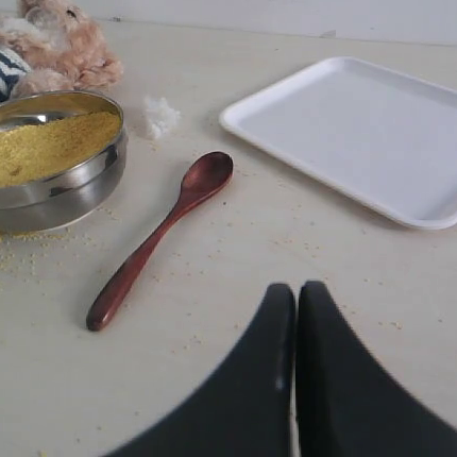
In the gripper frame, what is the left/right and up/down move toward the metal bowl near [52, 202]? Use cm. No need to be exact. Shift 17 cm left and 7 cm down.
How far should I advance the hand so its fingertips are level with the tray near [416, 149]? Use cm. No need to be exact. The tray near [416, 149] is 34 cm ahead.
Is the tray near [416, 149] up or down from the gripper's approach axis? The gripper should go down.
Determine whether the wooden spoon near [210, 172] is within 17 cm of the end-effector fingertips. No.
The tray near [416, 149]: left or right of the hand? Right.
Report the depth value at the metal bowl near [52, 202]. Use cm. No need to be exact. 36 cm from the camera.
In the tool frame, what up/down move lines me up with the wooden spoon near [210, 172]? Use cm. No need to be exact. Shift 8 cm down.
